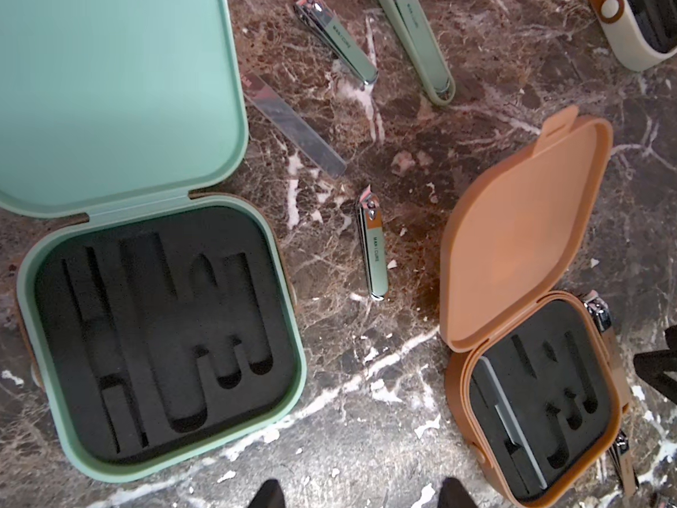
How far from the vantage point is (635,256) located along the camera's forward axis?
0.947 ft

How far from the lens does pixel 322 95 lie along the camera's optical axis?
23.0cm

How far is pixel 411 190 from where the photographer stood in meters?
0.240

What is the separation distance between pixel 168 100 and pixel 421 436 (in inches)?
8.28

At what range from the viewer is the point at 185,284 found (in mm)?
189

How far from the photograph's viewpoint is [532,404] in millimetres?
235

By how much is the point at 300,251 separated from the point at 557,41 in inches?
9.48

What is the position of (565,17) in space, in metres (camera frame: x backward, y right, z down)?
(-0.289, 0.168, -0.163)

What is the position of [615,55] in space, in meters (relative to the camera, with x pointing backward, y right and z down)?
(-0.300, 0.215, -0.143)

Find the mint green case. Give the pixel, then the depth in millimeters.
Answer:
[162,332], 186 millimeters

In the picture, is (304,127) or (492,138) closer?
(304,127)

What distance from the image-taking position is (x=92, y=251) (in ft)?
0.592

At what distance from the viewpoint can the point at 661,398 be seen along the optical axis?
0.284 metres

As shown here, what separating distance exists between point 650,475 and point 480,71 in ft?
1.007

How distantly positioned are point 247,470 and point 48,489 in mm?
87

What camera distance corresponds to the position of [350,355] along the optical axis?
219mm

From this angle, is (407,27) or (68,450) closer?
(68,450)

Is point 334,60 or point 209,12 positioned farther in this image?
point 334,60
